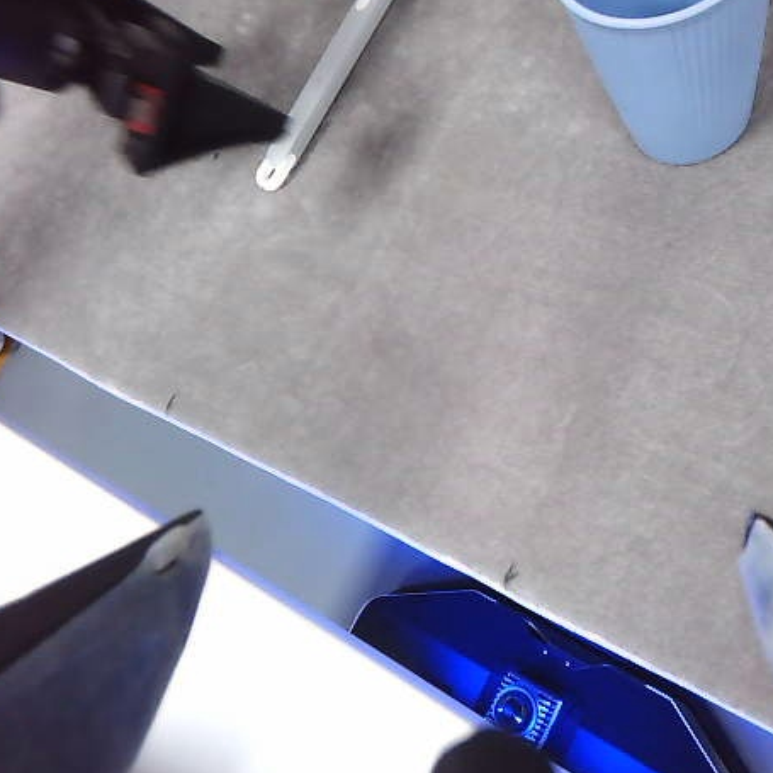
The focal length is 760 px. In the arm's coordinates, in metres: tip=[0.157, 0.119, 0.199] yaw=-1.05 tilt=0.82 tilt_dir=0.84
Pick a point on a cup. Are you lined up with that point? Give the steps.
Cup: at (671, 63)
Where the gripper would land if lowered vertically: (632, 629)
Gap right in the image ≈ 0.039 m
Gap up in the image ≈ 0.189 m
Image right, in the arm's axes = (cos(yaw), sin(yaw)) = (cos(-1.05), sin(-1.05)) = (0.498, -0.867)
Image up, in the arm's axes = (-sin(yaw), cos(yaw)) = (0.867, 0.498)
Move = gap right × image right + gap up × image up = 0.039 × (0.498, -0.867) + 0.189 × (0.867, 0.498) = (0.183, 0.060) m
New position = tip + move = (0.157, 0.119) + (0.183, 0.060) = (0.340, 0.179) m
Distance to move = √(0.183² + 0.060²) = 0.193 m
Lined up (within 0.02 m)? 0.193 ≥ 0.02, so no
